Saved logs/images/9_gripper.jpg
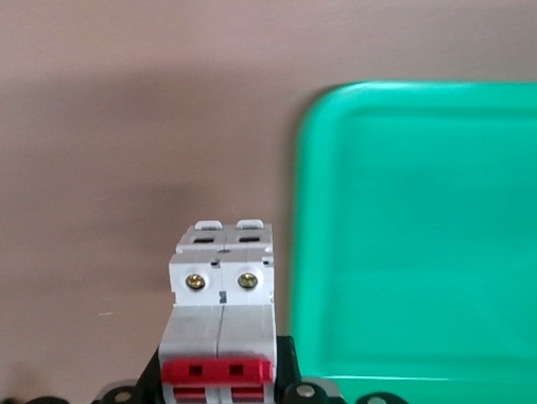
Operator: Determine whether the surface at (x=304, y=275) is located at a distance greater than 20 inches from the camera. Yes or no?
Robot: no
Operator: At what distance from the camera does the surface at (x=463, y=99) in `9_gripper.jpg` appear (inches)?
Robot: 10.0
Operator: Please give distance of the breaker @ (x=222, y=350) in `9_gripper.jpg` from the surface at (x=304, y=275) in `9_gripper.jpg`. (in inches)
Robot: 6.7
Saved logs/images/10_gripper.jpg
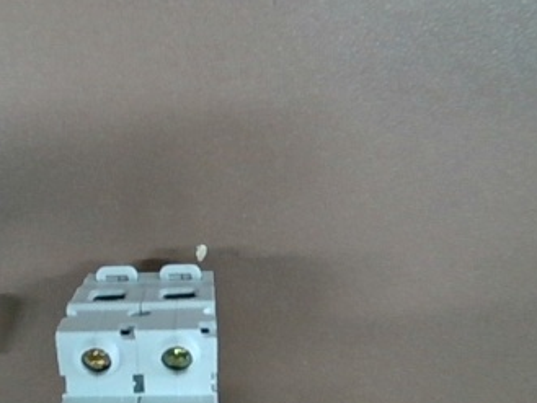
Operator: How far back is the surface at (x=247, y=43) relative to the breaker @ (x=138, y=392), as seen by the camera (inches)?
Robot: 1.4
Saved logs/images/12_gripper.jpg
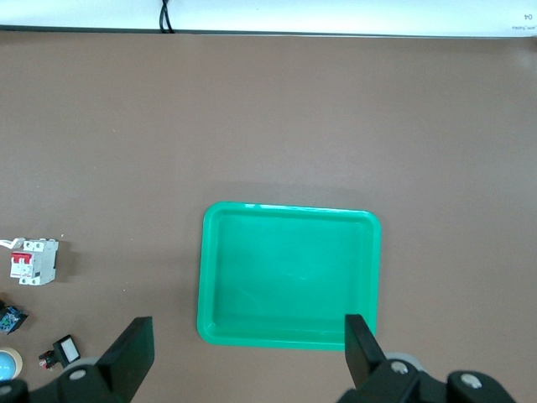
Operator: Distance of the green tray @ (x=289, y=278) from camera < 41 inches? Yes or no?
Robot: yes
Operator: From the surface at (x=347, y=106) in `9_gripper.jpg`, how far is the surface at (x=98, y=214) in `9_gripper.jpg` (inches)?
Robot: 7.4
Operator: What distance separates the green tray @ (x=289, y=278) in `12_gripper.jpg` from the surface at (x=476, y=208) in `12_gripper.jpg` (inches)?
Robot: 15.6
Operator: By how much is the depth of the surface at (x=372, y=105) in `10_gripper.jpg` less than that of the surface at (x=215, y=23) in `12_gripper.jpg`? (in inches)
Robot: 17.9
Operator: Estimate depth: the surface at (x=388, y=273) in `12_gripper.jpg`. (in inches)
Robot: 24.9
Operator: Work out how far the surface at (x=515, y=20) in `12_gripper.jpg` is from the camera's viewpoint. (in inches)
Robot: 25.4
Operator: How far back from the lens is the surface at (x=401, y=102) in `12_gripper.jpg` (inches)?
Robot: 25.3
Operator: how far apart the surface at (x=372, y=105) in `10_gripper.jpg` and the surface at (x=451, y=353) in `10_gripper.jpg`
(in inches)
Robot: 3.1
